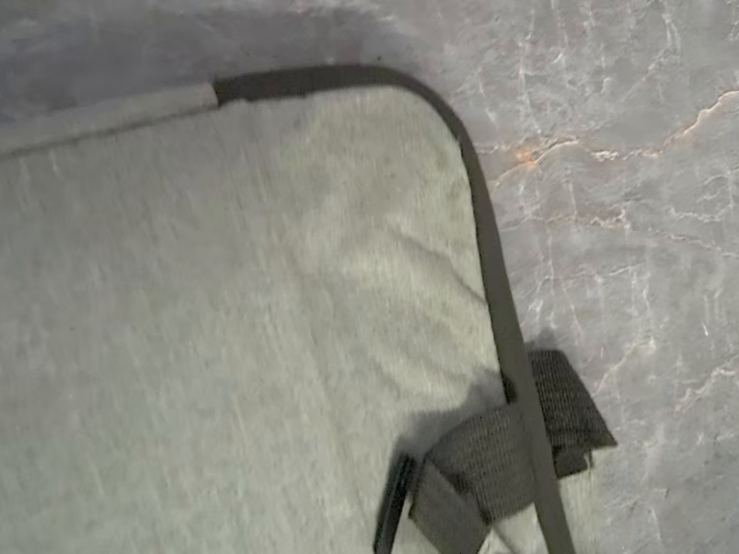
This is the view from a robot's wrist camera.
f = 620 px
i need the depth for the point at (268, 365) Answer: 181 millimeters.
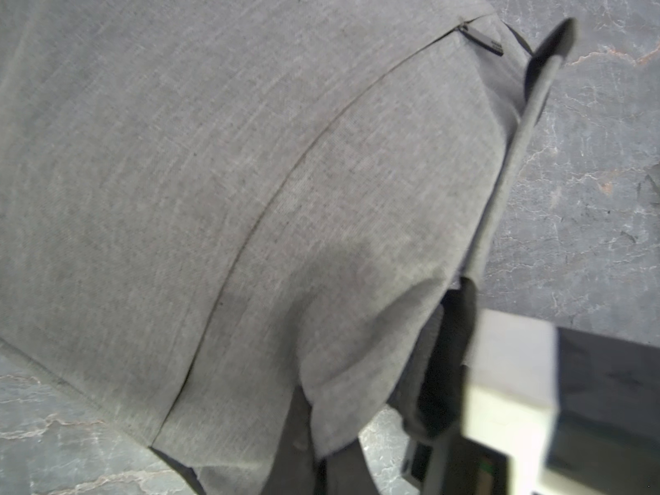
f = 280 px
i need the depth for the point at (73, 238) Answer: 106 millimeters.
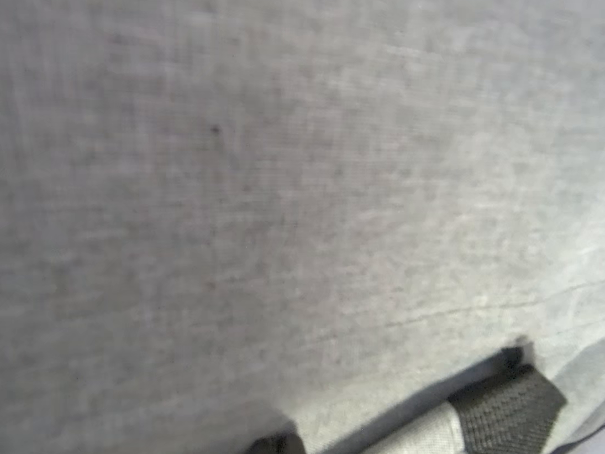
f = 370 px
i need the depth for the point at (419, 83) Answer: 70 millimeters.
